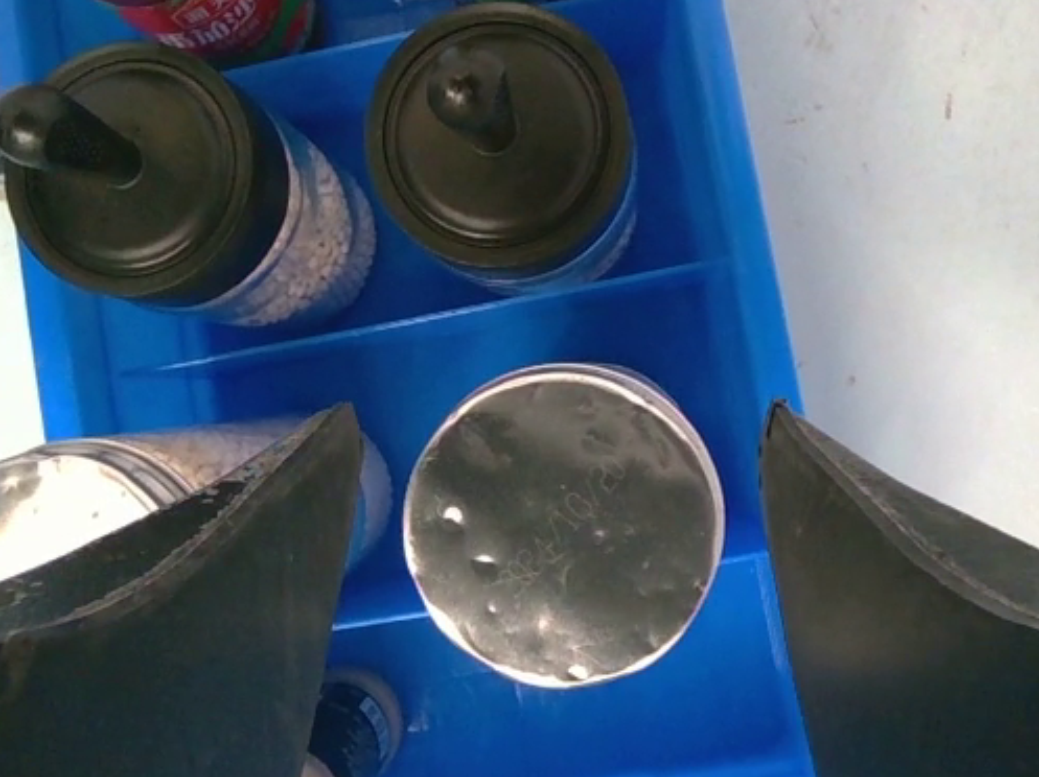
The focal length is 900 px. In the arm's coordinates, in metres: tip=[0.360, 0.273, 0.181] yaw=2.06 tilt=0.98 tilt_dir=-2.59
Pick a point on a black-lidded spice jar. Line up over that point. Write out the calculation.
Black-lidded spice jar: pixel (500, 118)
Where the gripper would land: (561, 432)
Offset right in the image ≈ -0.014 m
Offset up in the image ≈ 0.062 m
Image right, in the arm's axes = (cos(yaw), sin(yaw)) = (cos(2.06), sin(2.06)) = (-0.470, 0.883)
Image up, in the arm's axes = (-sin(yaw), cos(yaw)) = (-0.883, -0.470)
Move = offset right × image right + offset up × image up = -0.014 × (-0.470, 0.883) + 0.062 × (-0.883, -0.470) = (-0.048, -0.042) m
Target = tip + move = (0.360, 0.273) + (-0.048, -0.042) = (0.312, 0.231) m
Distance to move = √((-0.048)² + (-0.042)²) = 0.064 m
Lined up to begin with (within 0.02 m)? 0.064 ≥ 0.02, so no
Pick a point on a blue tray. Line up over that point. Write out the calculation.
Blue tray: pixel (659, 750)
Where the gripper would land: (561, 432)
Offset right in the image ≈ 0.019 m
Offset up in the image ≈ -0.112 m
Image right, in the arm's axes = (cos(yaw), sin(yaw)) = (cos(2.06), sin(2.06)) = (-0.470, 0.883)
Image up, in the arm's axes = (-sin(yaw), cos(yaw)) = (-0.883, -0.470)
Move = offset right × image right + offset up × image up = 0.019 × (-0.470, 0.883) + (-0.112) × (-0.883, -0.470) = (0.090, 0.069) m
Target = tip + move = (0.360, 0.273) + (0.090, 0.069) = (0.450, 0.342) m
Distance to move = √(0.090² + 0.069²) = 0.113 m
Lined up to begin with (within 0.02 m)? 0.113 ≥ 0.02, so no
